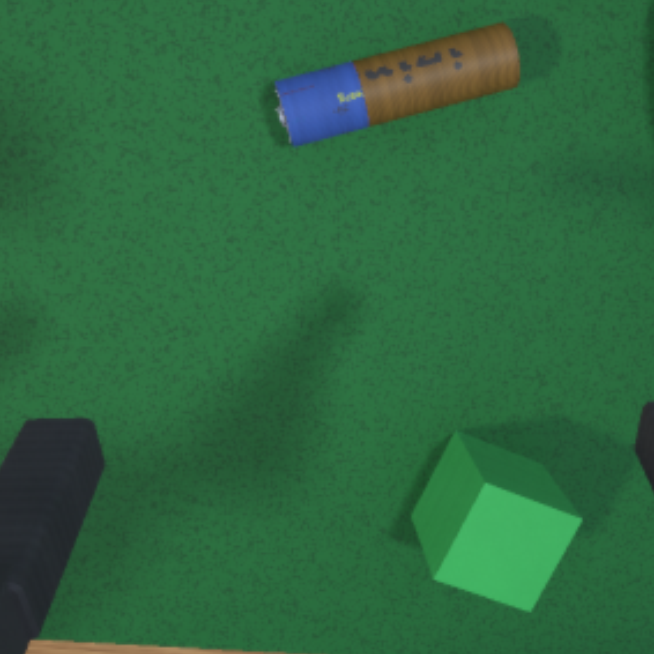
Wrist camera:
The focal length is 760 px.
Query: What's the range from the camera to the block at [493, 523]? Answer in meters.
Result: 0.221 metres
Query: Which is at less depth: pixel [604, 504] or the battery at [398, 84]?
Result: the battery at [398, 84]
Query: Estimate the real-world distance between the block at [493, 523] and pixel [428, 236]. Answer in meters.
Result: 0.086 metres
